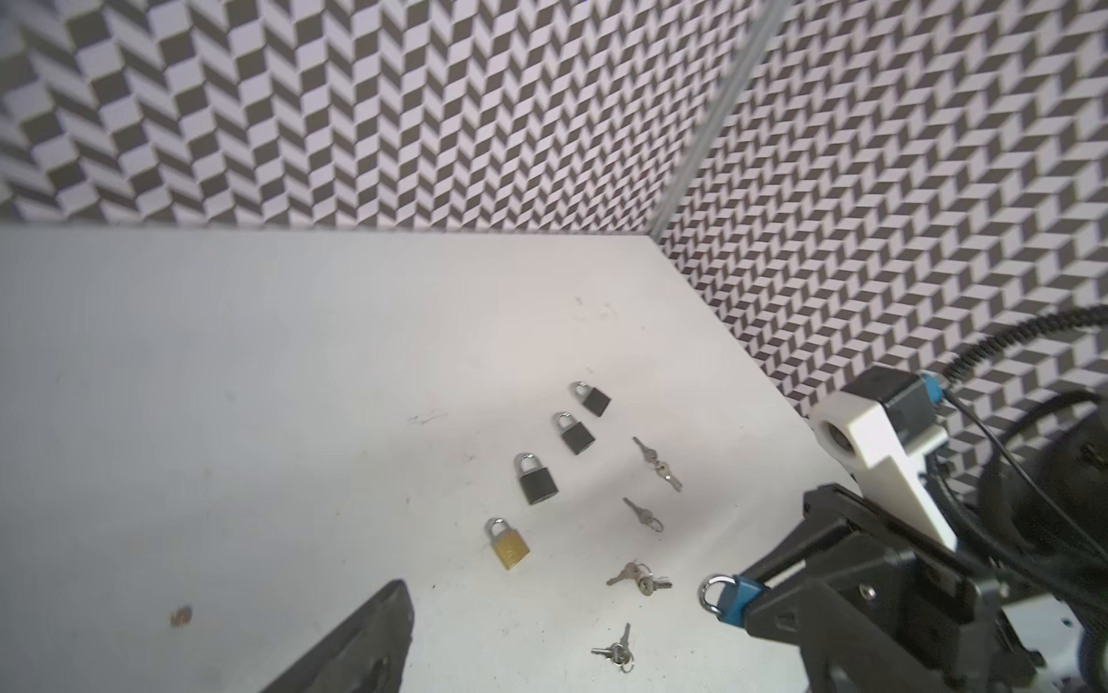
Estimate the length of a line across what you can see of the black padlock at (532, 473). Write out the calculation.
Physical size ≈ 5.3 cm
Edge pixels: (524, 453), (544, 499)
Size in the image = √((544 - 524)² + (499 - 453)²) = 50 px
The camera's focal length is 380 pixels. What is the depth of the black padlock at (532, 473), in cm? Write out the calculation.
Distance from the camera = focal length · physical size / size in the image = 380 · 5.3 / 50 = 40.3 cm
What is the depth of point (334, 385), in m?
0.380
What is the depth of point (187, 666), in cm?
23.8
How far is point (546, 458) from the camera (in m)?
0.431
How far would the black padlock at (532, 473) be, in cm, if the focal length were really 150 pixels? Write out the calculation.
Distance from the camera = focal length · physical size / size in the image = 150 · 5.3 / 50 = 15.9 cm
